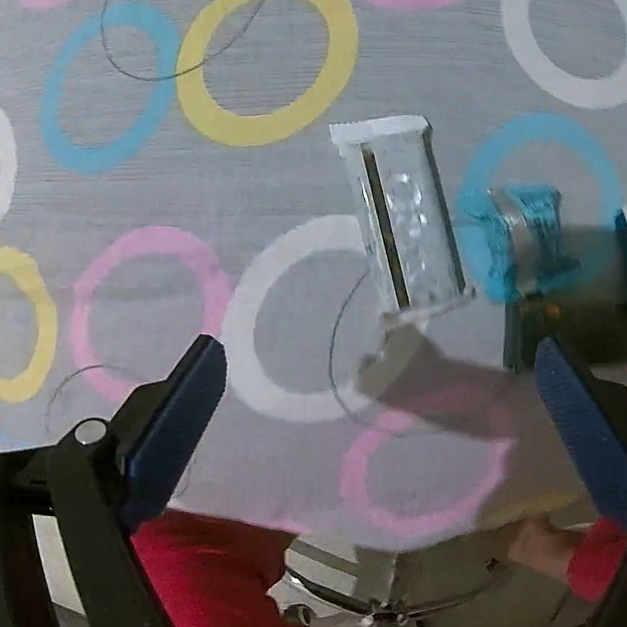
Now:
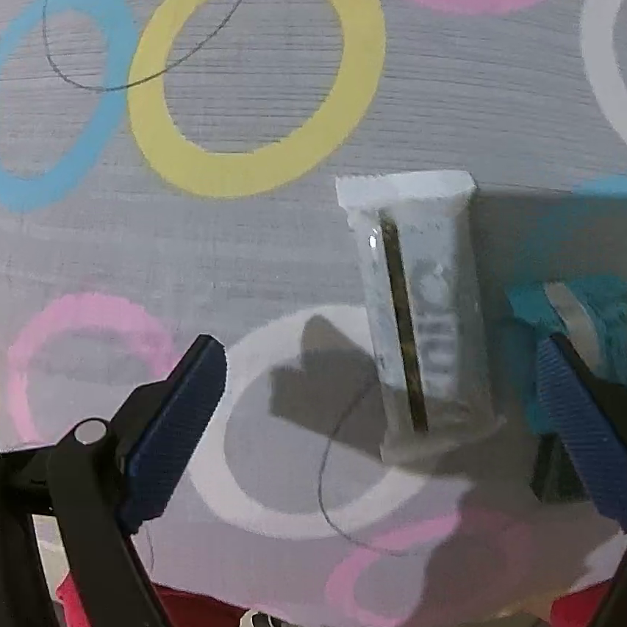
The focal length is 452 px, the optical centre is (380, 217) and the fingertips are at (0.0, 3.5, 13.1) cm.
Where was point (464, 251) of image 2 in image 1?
[422, 165]
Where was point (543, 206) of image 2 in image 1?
[482, 137]
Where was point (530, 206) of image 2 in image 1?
[472, 137]
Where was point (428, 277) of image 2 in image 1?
[398, 184]
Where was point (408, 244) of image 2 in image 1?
[382, 163]
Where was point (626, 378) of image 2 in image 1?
[560, 257]
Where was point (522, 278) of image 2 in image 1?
[472, 187]
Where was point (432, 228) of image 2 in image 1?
[398, 151]
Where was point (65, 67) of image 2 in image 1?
[124, 65]
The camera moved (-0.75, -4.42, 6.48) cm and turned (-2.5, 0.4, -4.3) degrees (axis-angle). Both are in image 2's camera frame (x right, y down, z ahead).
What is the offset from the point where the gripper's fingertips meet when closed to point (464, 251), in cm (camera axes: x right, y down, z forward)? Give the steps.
In image 1: (422, 165)
Lens distortion: small
With the camera's turn undone = (422, 165) rotated by (2.5, -0.4, 4.3) degrees = (424, 148)
Parallax in y = 148 - 251 = -103 px
Pixels from centre = 148 - 217 = -69 px
Depth = (focal length * move down - pixels from centre * move ahead) / parallax = (452 * (-4.42) - (-69) * 6.48) / (-103) = (-1997.84 - (-447.12)) / (-103) = -1550.72 / (-103) = 15.1 cm
Right of the camera = (x - centre x) * depth / focal length = (464 - 380) * 15.1 / 452 = 2.8 cm
Down from the camera = (y - centre y) * depth / focal length = (251 - 217) * 15.1 / 452 = 1.1 cm
Offset = (right, down, depth) - fingertips = (2.8, 1.1, 15.1) - (0.0, 3.5, 13.1) = (2.8, -2.4, 2.0) cm
If I closed now, would that point be between the fingertips? no
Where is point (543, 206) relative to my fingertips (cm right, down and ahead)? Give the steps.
In image 1: (482, 137)
Lens distortion: small
With the camera's turn undone = (482, 137) rotated by (2.5, -0.4, 4.3) degrees = (486, 124)
Parallax in y = 124 - 206 = -82 px
Pixels from centre = 124 - 217 = -93 px
Depth = (focal length * move down - pixels from centre * move ahead) / parallax = (452 * (-4.42) - (-93) * 6.48) / (-82) = (-1997.84 - (-602.64)) / (-82) = -1395.2 / (-82) = 17.0 cm
Right of the camera ≈ 6.5 cm
Down from the camera ≈ -0.4 cm
Offset = (right, down, depth) - fingertips = (6.5, -0.4, 17.0) - (0.0, 3.5, 13.1) = (6.5, -3.9, 3.9) cm
If I closed now, would that point be between the fingertips? no
